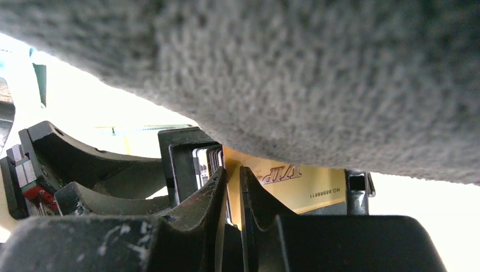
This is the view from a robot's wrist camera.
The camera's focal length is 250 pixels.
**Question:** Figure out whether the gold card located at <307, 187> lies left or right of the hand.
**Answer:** right

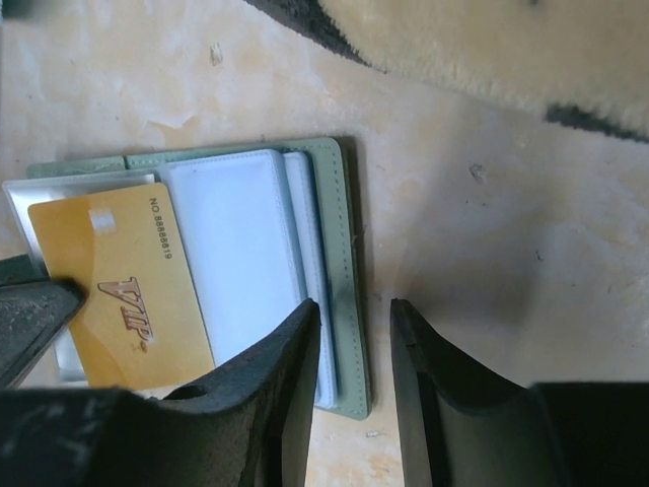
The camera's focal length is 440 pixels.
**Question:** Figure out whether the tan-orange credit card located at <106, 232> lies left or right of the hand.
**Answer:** left

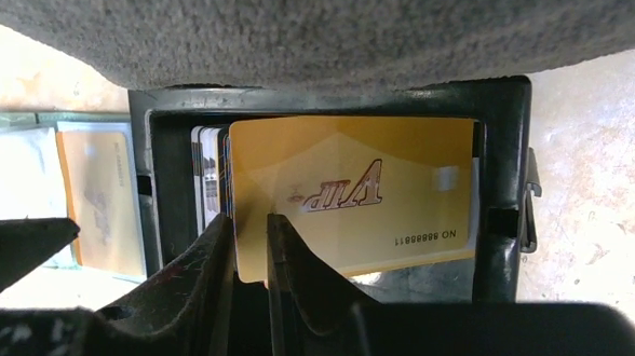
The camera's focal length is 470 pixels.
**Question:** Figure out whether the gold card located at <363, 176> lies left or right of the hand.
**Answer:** right

